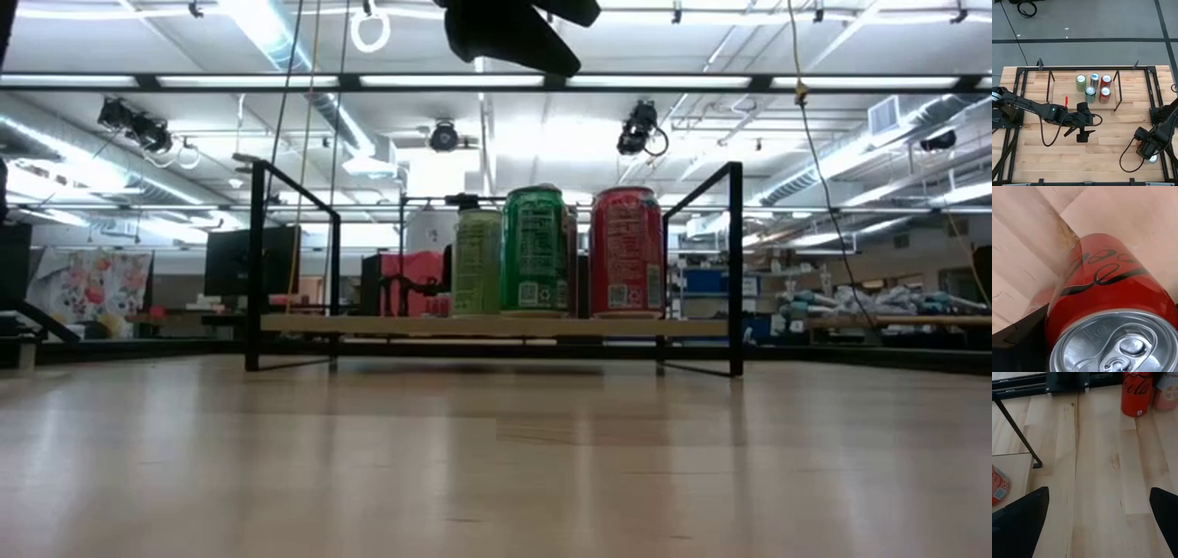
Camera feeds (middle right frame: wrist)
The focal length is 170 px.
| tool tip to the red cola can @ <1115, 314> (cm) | 4.8 |
